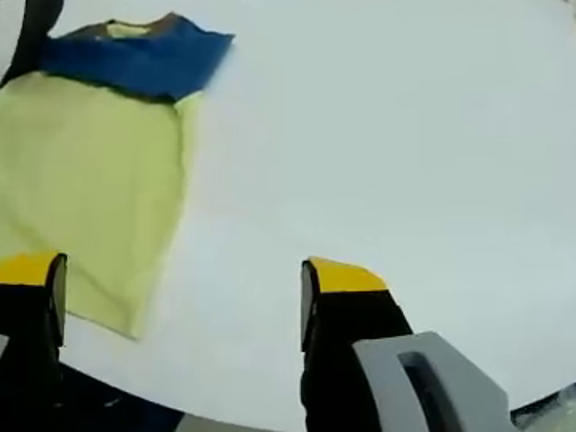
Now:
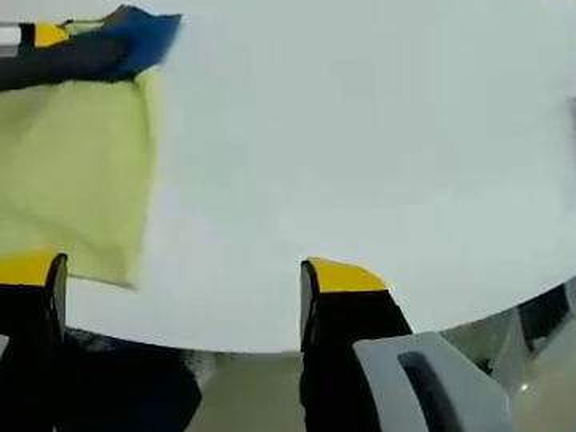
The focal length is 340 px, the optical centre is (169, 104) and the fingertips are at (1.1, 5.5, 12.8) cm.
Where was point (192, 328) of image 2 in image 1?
[196, 385]
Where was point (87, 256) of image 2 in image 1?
[95, 292]
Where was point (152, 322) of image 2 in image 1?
[155, 377]
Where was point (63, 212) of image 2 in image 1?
[78, 235]
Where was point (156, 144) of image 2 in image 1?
[186, 179]
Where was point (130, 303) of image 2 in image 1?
[133, 353]
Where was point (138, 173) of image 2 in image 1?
[163, 209]
